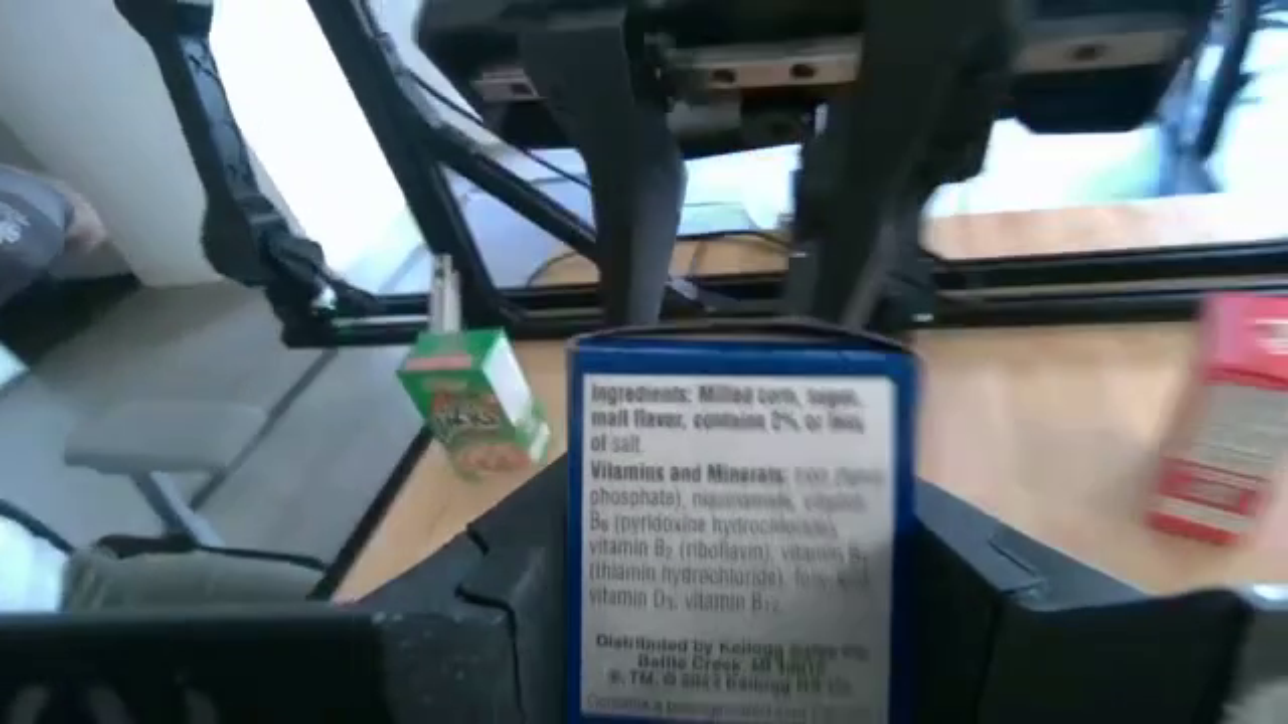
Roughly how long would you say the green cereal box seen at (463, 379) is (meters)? 0.118 metres
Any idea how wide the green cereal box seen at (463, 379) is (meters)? 0.082 metres
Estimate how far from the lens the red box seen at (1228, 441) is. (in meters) 0.319 metres
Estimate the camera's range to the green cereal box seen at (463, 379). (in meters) 0.455 metres
